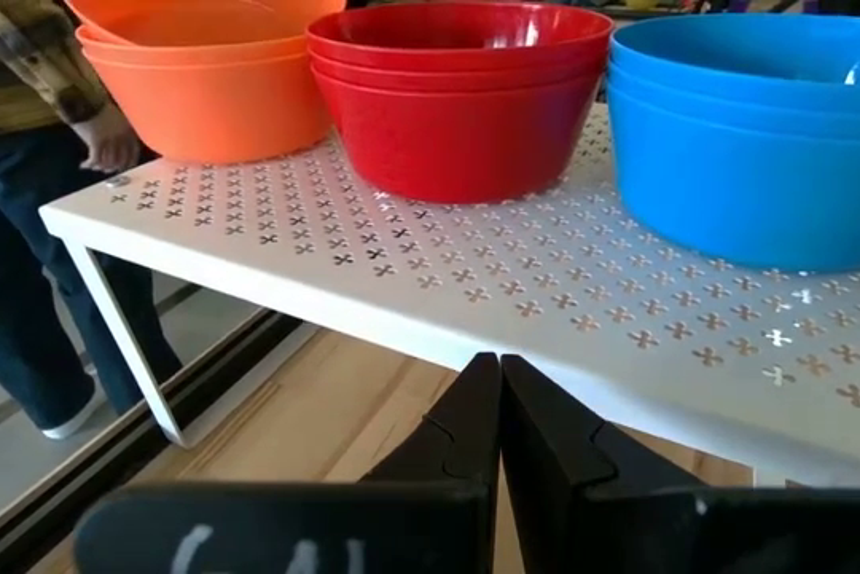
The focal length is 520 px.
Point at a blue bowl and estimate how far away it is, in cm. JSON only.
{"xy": [785, 201], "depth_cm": 15.0}
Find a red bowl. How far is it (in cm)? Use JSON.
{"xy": [467, 145], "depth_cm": 18.7}
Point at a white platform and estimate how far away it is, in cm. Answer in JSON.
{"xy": [785, 372], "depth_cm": 13.1}
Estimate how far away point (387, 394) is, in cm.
34.3
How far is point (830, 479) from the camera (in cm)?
11.5
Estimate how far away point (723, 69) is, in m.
0.220
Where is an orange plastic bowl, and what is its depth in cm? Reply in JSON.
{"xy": [238, 112], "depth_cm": 22.1}
